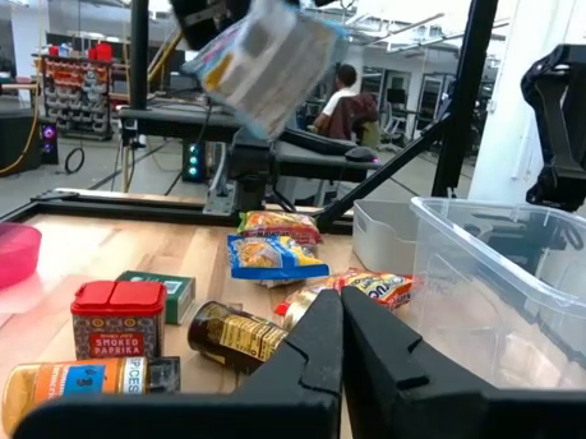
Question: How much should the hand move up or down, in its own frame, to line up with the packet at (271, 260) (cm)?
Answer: 15.6 cm down.

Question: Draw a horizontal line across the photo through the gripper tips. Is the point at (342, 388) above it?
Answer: Nope.

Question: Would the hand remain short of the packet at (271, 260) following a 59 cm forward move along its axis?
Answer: Nope.

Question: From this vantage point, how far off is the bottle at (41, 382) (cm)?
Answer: 27.7 cm.

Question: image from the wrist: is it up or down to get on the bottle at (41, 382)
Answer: Down.

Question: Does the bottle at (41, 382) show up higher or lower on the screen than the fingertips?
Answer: Lower.

